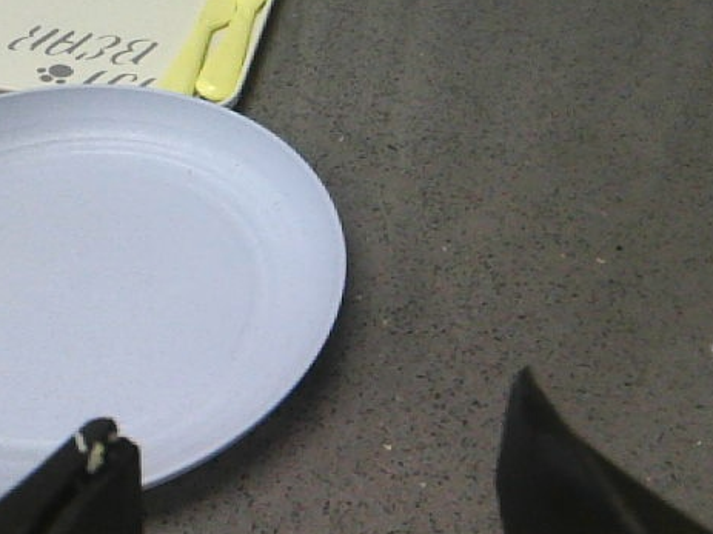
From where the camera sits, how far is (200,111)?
37.2 cm

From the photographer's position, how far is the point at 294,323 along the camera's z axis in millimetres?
305

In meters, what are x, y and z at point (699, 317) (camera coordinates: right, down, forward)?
(0.153, 0.023, 0.355)

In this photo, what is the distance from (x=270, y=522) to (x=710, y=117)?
35.9cm

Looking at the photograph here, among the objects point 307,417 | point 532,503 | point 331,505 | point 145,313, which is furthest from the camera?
point 145,313

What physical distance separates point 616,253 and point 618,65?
0.575 ft

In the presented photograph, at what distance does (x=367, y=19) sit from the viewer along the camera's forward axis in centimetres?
50.9

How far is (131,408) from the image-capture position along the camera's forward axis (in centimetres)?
28.6

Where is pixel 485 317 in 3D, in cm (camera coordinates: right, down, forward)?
(5.7, 2.2, 34.2)

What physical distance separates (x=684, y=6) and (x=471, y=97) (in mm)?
212

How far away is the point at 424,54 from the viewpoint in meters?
0.486

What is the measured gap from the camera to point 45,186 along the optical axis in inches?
14.08

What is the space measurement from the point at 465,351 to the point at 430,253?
0.192 feet

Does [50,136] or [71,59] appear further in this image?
[71,59]

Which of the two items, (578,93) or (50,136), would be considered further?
(578,93)

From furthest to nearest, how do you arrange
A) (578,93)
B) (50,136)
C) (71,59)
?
(578,93)
(71,59)
(50,136)

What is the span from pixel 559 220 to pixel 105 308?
0.225m

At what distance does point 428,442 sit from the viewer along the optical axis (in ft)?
0.968

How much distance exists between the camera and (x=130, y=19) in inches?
18.58

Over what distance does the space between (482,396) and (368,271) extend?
0.079 m

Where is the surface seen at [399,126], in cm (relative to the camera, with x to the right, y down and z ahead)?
(2.4, -7.9, 43.2)

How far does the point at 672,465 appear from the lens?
0.988 ft

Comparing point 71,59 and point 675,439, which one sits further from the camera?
point 71,59
